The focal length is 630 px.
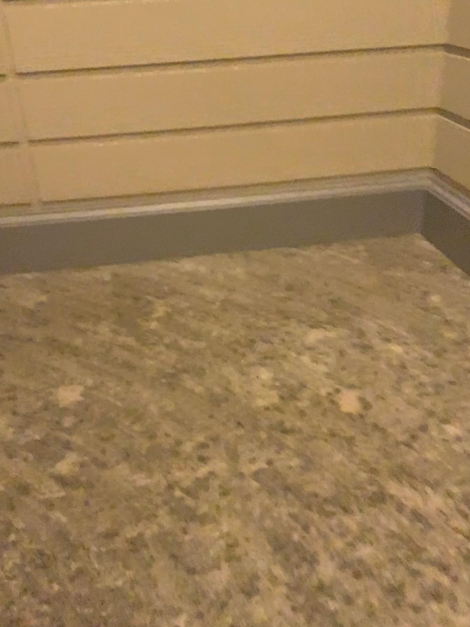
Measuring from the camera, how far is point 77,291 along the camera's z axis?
9.91 ft

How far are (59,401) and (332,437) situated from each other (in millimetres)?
961

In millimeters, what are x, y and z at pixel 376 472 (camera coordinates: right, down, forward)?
(418, 470, 1870)

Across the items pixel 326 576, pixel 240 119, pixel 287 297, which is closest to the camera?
pixel 326 576

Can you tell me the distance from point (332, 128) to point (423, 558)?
2.29m

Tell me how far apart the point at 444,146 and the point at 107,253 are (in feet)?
5.86

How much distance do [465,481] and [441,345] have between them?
750 millimetres

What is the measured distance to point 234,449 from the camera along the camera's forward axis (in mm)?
1984

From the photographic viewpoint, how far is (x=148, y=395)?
225 centimetres

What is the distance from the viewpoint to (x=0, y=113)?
2.97 metres

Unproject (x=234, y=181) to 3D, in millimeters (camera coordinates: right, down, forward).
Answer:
(-3, -683, 3303)

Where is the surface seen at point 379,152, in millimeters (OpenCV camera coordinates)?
(761, -847, 3346)

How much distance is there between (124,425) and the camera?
211cm

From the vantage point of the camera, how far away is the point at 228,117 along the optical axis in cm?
315

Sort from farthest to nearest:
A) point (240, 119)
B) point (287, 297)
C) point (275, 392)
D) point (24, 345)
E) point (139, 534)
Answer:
point (240, 119)
point (287, 297)
point (24, 345)
point (275, 392)
point (139, 534)

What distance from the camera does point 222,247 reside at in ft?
11.1

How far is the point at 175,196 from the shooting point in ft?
10.8

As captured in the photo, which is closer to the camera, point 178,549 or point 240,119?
point 178,549

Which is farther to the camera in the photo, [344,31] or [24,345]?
[344,31]

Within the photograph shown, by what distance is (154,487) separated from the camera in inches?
72.7

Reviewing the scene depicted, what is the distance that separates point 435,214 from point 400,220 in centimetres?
25

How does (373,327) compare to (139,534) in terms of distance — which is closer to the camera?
(139,534)

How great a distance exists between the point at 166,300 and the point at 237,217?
71 cm
